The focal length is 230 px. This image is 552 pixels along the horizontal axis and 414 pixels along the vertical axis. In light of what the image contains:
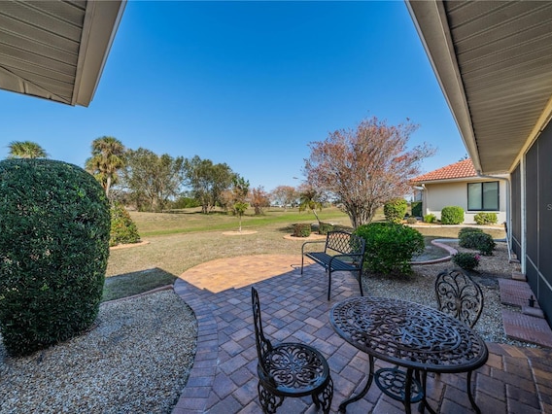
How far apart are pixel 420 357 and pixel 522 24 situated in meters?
2.02

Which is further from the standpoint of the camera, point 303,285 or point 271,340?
point 303,285

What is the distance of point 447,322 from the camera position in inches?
64.3

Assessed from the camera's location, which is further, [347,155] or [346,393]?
[347,155]

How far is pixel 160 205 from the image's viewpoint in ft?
92.1

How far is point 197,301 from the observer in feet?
11.7

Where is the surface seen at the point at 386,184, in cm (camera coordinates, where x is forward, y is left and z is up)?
(861, -414, 87)

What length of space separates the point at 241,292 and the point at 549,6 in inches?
166

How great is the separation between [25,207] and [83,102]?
119 cm

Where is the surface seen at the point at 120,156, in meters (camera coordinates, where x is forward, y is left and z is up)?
(20.57, 14.47, 4.66)

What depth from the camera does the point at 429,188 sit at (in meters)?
14.5

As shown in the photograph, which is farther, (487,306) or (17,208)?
(487,306)

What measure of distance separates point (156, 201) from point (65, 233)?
28.6 metres

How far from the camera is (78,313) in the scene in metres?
2.51

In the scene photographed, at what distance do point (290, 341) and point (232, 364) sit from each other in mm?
654

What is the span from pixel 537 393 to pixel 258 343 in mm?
2176

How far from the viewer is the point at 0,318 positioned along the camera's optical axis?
216 centimetres

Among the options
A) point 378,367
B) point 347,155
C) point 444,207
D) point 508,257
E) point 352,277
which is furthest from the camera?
point 444,207

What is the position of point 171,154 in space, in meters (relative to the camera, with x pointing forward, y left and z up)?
(27.85, 13.07, 6.64)

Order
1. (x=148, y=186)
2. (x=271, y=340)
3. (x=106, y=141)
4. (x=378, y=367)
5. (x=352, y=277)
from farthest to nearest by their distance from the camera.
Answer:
(x=148, y=186), (x=106, y=141), (x=352, y=277), (x=271, y=340), (x=378, y=367)

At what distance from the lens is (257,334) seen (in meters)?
1.27

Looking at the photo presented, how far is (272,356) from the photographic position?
5.55ft

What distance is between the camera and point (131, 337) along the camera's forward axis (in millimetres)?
2623
